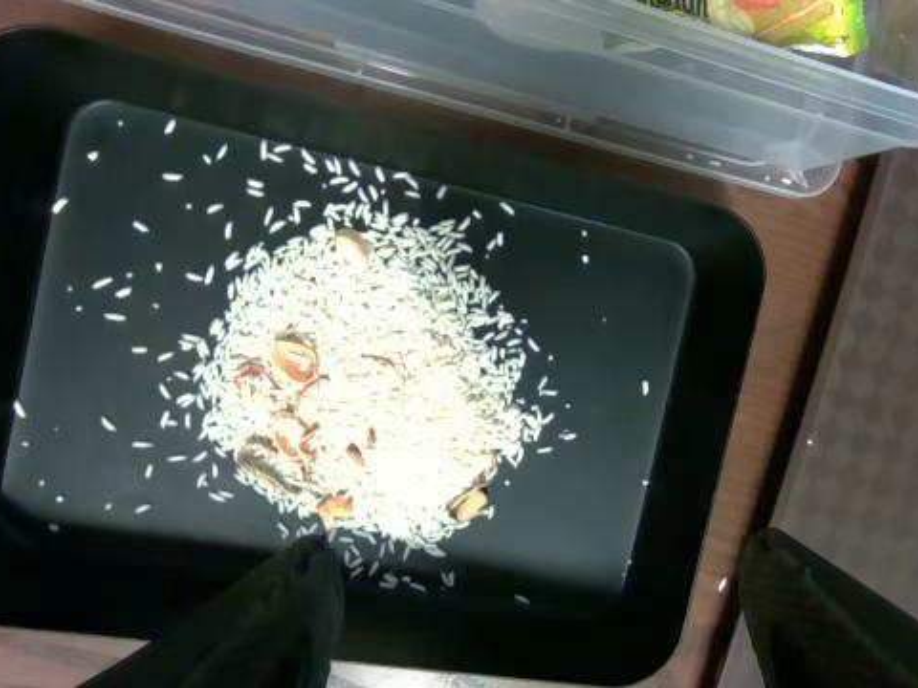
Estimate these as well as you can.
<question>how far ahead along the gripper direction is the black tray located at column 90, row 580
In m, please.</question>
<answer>About 0.095 meters.</answer>
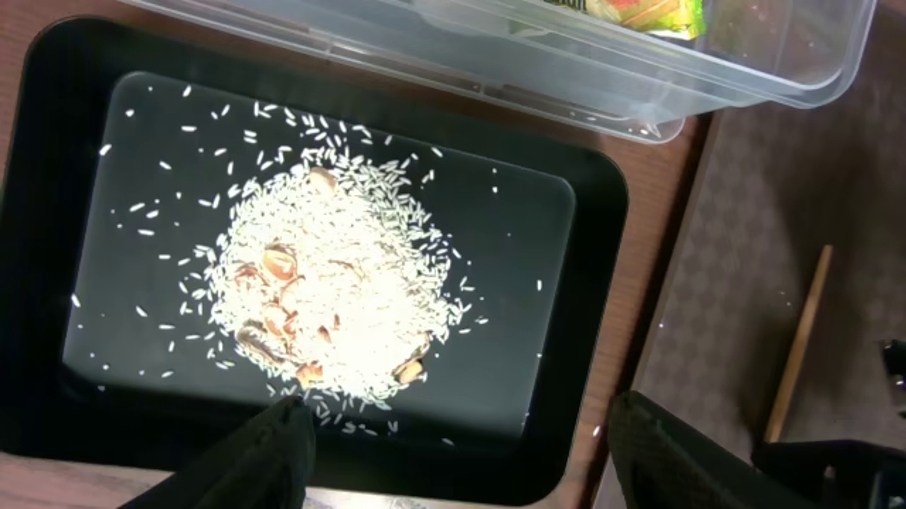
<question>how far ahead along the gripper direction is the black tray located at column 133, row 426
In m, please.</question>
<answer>About 0.096 meters.</answer>
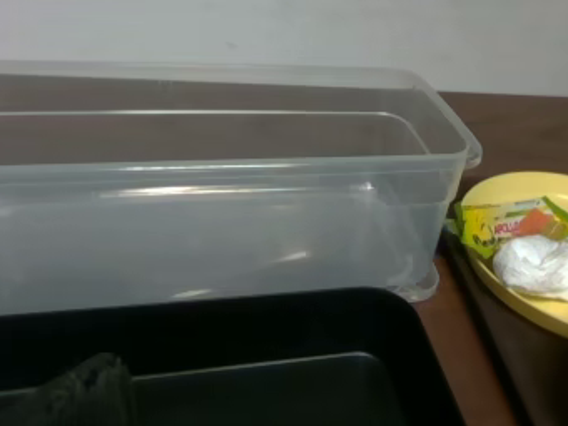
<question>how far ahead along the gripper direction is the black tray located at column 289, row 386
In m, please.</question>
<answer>About 0.134 meters.</answer>
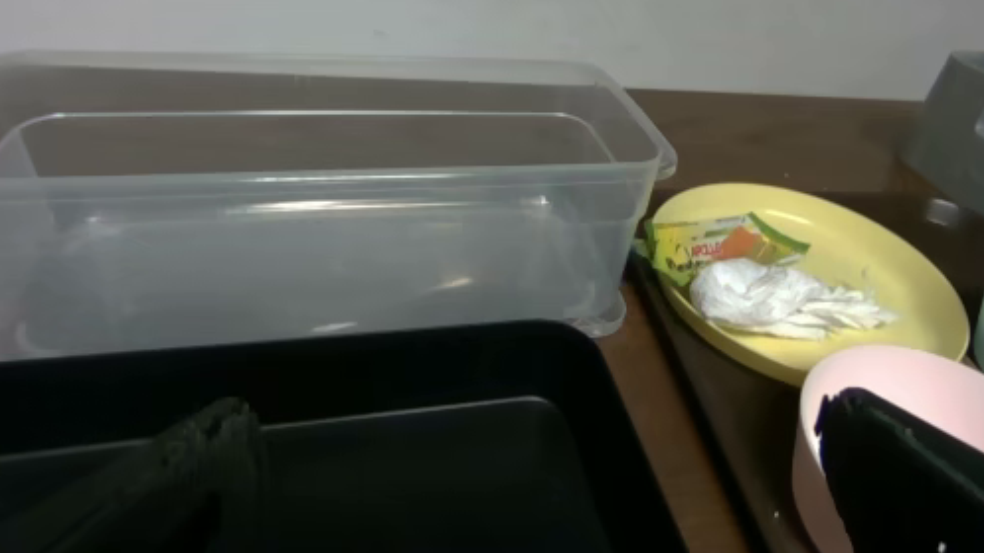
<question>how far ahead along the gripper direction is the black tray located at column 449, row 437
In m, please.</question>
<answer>About 0.134 meters.</answer>
